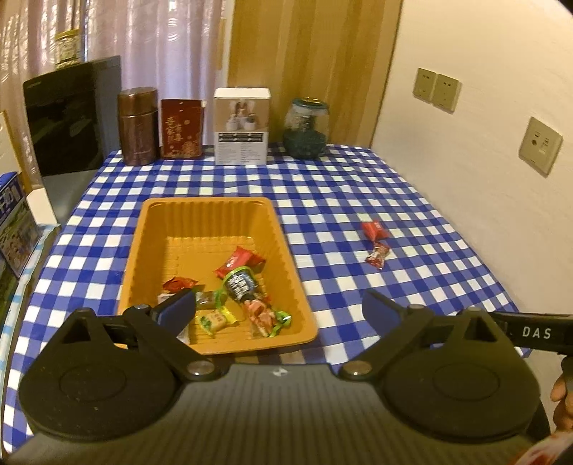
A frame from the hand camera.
[request] What's the distance to the orange tray located at 154,229 from the camera position in centimeters? Just the number.
[reply] 39.0
[request] What's the distance to the spot at pixel 441,142 from the camera position in centimeters? Just the number.
[reply] 56.8
[request] What's the distance to the spot at pixel 458,71 from the camera position in centimeters? Just the number.
[reply] 45.1
[request] What's the distance to the spot at pixel 135,240 from the camera position in centimeters? Just the number.
[reply] 32.6
[request] What's the distance to the spot at pixel 419,172 from the camera position in centimeters? Just the number.
[reply] 66.6
[request] What's the distance to the spot at pixel 136,199 from the camera position in centimeters? Just the number.
[reply] 50.1
[request] Who is nearer to the camera, the spot at pixel 480,87 or the spot at pixel 456,337?
[reply] spot at pixel 456,337
[request] What is the distance between the spot at pixel 135,240 and the spot at pixel 441,142, measured point to point in centimeters? Just the number.
[reply] 69.5
